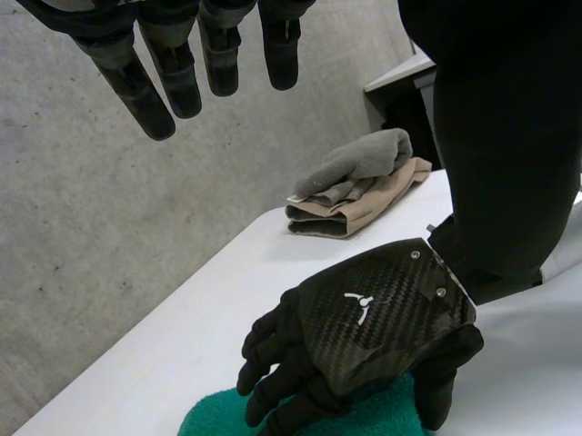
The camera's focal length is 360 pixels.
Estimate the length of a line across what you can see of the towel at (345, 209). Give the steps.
Real size ≈ 28.2 cm
Endpoints: (290, 231), (424, 180)
Apparent size = √((424 − 290)² + (231 − 180)²) = 143 px
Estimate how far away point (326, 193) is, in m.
0.664
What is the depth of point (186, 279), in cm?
78.0
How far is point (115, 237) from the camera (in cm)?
67.0
